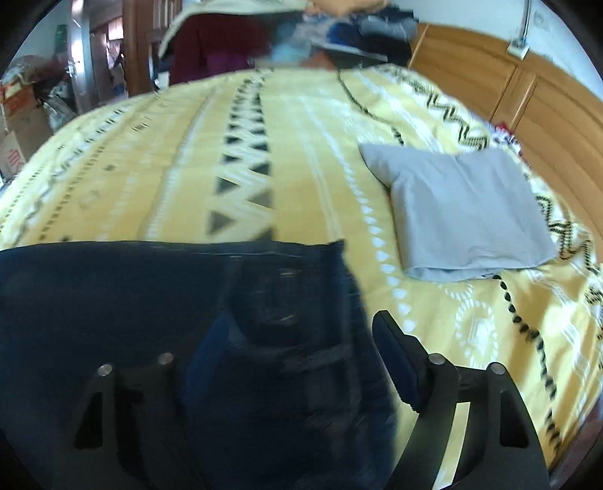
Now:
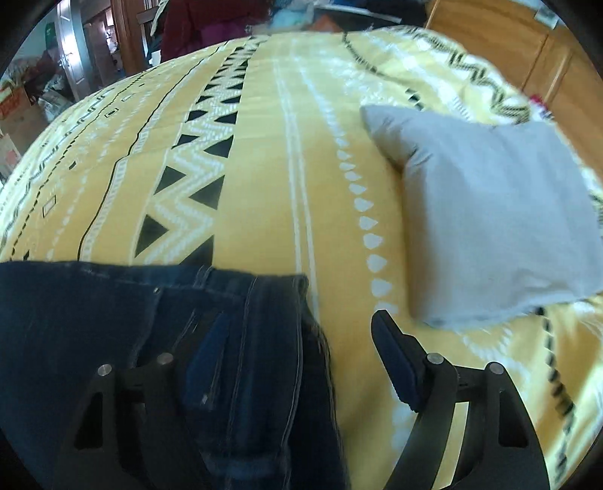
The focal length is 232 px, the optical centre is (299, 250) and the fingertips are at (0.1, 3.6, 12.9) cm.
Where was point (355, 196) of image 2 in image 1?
[361, 205]
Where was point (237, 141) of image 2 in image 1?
[274, 165]
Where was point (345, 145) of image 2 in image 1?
[351, 172]
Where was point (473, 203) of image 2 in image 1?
[437, 206]
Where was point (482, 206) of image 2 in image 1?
[444, 208]
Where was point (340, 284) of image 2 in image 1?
[358, 253]
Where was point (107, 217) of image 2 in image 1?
[169, 210]
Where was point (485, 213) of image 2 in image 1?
[446, 211]
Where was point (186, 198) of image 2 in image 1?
[244, 200]
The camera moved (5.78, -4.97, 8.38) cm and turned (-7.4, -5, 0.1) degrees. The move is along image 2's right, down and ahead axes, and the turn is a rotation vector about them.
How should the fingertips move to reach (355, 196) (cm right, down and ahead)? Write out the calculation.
In image 1: (361, 205)
Lens distortion: small
Without the rotation = (361, 205) rotated by (7.4, 5, -0.1) degrees = (386, 171)
Disparity in x = 386 - 355 = 31 px
Pixels from centre = 386 - 299 = 87 px
Depth = (focal length * move right - pixels from centre * move ahead) / disparity = (232 * 5.78 - 87 * 8.38) / 31 = (1340.96 - 729.06) / 31 = 611.9 / 31 = 19.7 cm
Right of the camera ~ 4.9 cm
Down from the camera ~ -4.8 cm
From the fingertips = (right, down, depth) - fingertips = (4.9, -4.8, 19.7) - (0.1, 3.6, 12.9) = (4.8, -8.4, 6.8) cm
Between the fingers? no
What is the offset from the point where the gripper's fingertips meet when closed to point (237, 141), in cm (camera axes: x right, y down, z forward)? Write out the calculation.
In image 1: (274, 165)
Lens distortion: too large to triangulate
Estimated depth ~ 22.9 cm
Right of the camera ~ -6.9 cm
Down from the camera ~ -12.1 cm
From the fingertips = (right, down, depth) - fingertips = (-6.9, -12.1, 22.9) - (0.1, 3.6, 12.9) = (-7.0, -15.7, 10.0) cm
Between the fingers? no
